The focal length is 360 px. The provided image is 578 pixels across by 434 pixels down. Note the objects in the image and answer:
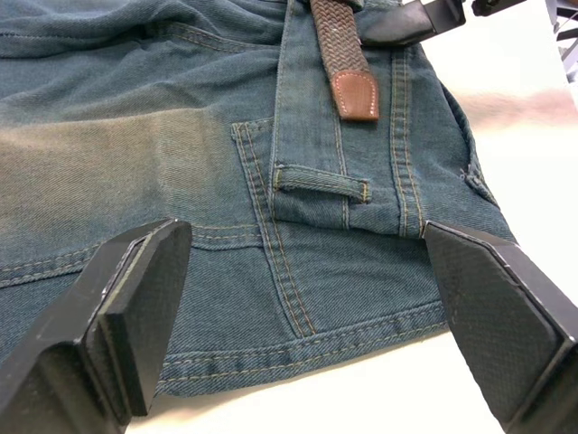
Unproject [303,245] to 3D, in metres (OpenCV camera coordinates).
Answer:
(0.009, 0.017, 0.215)

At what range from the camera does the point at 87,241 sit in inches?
8.26

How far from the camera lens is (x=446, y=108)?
0.26 metres

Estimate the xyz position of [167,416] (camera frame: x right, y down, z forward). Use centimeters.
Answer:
(-6.0, 9.9, 17.5)

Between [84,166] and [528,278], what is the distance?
9.72 inches

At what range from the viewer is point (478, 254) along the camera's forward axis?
0.08 meters

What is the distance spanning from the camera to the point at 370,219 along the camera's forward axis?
0.700 feet

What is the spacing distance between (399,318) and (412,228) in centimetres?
5.2

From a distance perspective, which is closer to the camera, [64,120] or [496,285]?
[496,285]

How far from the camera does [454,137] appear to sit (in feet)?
0.81

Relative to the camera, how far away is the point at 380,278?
20.7 centimetres

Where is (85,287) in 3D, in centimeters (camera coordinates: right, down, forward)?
(-3.6, 1.3, 6.3)

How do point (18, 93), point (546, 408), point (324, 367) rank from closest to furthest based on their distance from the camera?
point (546, 408) < point (324, 367) < point (18, 93)

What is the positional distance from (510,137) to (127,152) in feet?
0.93

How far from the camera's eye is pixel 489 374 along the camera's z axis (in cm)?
7.5

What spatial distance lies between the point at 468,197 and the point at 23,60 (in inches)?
13.64

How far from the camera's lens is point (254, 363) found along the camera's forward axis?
7.19 inches

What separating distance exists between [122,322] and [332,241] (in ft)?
0.54

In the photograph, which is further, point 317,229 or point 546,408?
point 317,229

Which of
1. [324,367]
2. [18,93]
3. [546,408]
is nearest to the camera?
[546,408]

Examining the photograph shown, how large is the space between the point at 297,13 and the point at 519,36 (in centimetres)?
23.0

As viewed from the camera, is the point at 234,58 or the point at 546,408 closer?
the point at 546,408

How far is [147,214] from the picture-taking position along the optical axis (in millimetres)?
217
